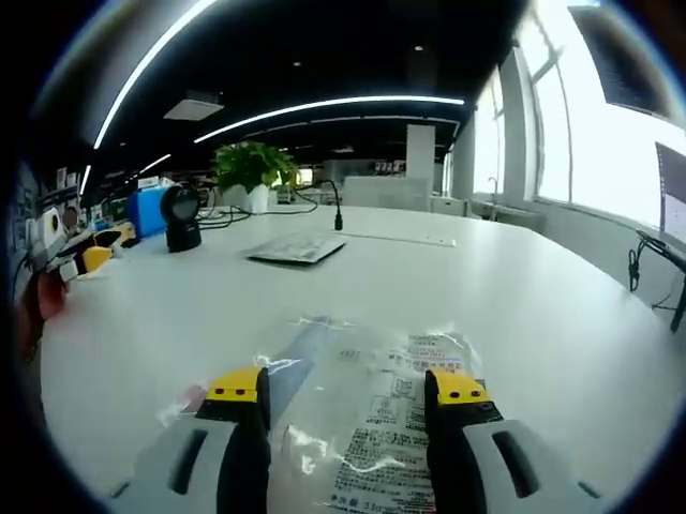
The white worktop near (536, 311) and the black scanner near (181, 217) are 58.9 centimeters apart.
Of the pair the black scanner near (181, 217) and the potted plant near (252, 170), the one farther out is the potted plant.
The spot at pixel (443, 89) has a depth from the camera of 275.1 centimeters.
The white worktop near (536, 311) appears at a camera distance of 19.2 centimeters.
